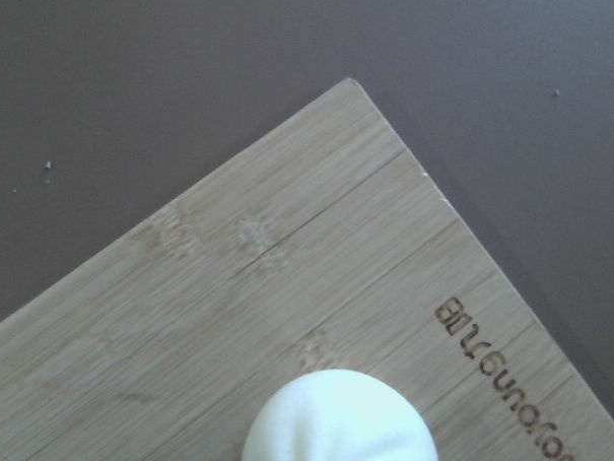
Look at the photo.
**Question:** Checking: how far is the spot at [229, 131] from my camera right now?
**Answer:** 7.3 inches

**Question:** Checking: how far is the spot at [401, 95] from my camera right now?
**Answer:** 7.5 inches

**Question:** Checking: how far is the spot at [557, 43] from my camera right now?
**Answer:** 7.8 inches

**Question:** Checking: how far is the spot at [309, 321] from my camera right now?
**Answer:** 6.4 inches

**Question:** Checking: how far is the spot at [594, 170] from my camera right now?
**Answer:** 7.7 inches

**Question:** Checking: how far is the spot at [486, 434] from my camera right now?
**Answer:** 6.4 inches

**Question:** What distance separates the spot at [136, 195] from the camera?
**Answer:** 7.1 inches

